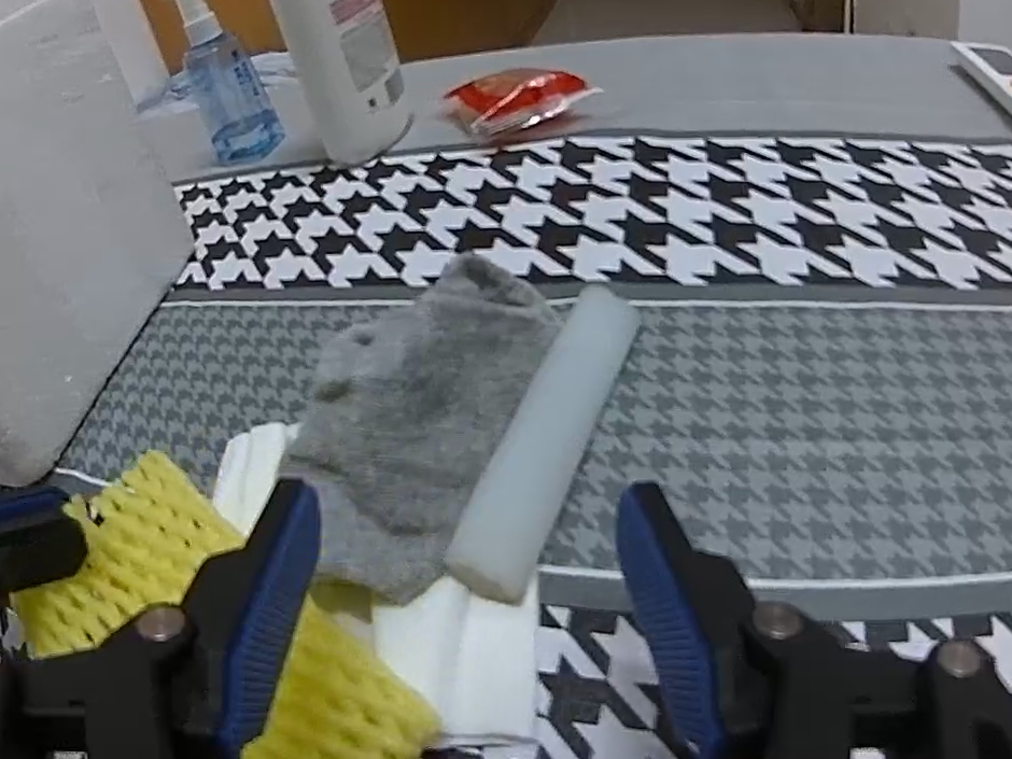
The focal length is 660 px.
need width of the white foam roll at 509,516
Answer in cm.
2.2 centimeters
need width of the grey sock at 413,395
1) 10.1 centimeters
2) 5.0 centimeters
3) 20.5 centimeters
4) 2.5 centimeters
2
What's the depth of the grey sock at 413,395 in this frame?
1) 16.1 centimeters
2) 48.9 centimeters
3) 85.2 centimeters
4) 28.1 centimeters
1
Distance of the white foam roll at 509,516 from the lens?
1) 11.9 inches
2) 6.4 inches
2
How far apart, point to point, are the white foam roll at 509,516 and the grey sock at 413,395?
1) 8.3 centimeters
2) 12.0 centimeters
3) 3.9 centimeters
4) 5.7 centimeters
3
